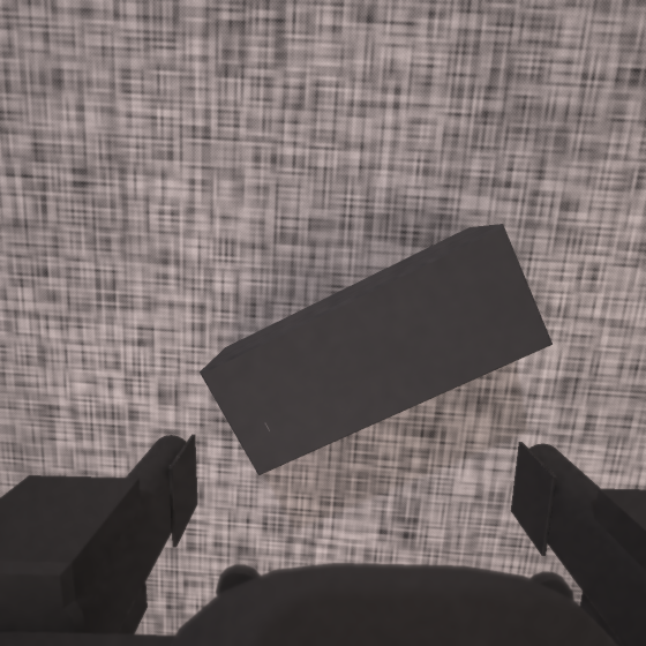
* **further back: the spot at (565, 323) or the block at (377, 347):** the spot at (565, 323)
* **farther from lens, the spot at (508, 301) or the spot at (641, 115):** the spot at (641, 115)
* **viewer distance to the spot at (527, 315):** 13.4 centimetres
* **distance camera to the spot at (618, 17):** 14.9 centimetres
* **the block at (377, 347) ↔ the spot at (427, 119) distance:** 9.0 centimetres
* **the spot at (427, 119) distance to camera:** 15.7 centimetres
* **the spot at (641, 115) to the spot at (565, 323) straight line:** 8.1 centimetres
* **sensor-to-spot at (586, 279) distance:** 16.7 centimetres
